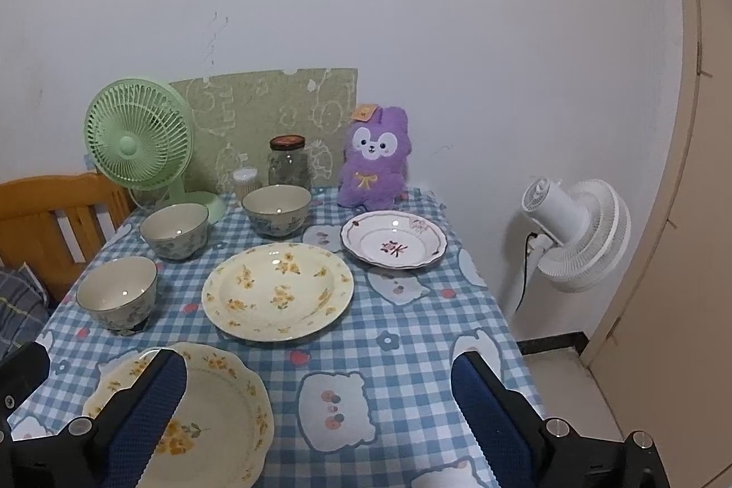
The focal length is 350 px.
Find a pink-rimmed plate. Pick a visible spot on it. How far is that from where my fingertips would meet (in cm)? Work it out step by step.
Where the fingertips would meet: at (321, 353), depth ≈ 12.9 cm
Pink-rimmed plate: at (387, 238), depth ≈ 59.4 cm
Forward = object depth - fingertip depth = 59.4 - 12.9 = 46.5 cm
Right of the fingertips ≈ 12.0 cm
Down from the fingertips ≈ -7.0 cm
Total distance = √(forward² + right² + down²) = √(46.5² + 12.0² + (-7.0)²) = 48.5 cm
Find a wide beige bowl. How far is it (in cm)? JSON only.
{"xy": [117, 292], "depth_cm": 44.5}
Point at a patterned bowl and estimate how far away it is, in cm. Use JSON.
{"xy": [188, 218], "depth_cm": 59.3}
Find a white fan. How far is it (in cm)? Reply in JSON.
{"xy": [580, 244], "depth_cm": 60.5}
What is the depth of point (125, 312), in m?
0.378
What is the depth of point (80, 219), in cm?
78.1
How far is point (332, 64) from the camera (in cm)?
62.6
